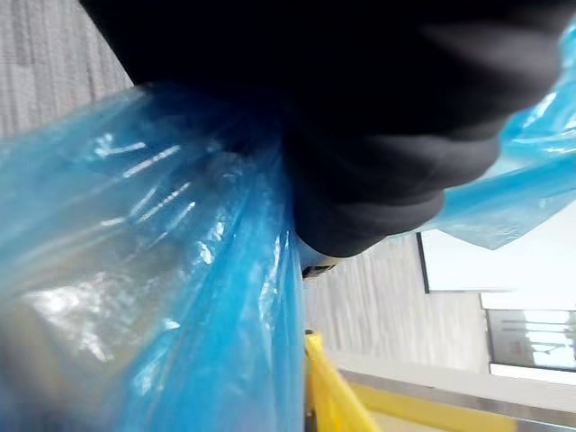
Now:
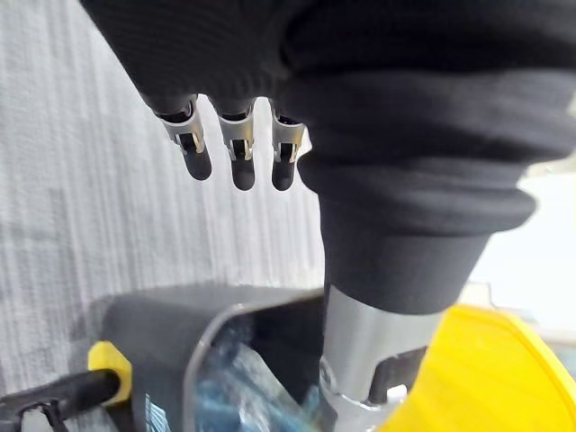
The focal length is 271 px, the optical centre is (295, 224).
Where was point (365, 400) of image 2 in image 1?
moved
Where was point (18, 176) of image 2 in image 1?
out of view
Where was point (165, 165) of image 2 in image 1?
hidden
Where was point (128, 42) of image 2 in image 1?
on the gripper
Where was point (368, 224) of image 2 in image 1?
on the gripper
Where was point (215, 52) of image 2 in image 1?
on the gripper
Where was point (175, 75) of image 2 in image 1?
on the gripper
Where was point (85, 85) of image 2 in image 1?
out of view
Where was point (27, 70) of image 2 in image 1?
out of view
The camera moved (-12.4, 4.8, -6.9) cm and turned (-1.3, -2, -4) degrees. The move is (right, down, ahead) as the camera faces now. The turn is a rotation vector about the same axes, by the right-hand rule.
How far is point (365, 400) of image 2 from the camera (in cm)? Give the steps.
In image 1: it moved, so can't triangulate
Depth by eye ~ 8.2 cm
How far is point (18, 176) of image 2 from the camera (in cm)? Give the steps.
In image 1: out of view, so can't triangulate
Depth by eye ~ 42.4 cm
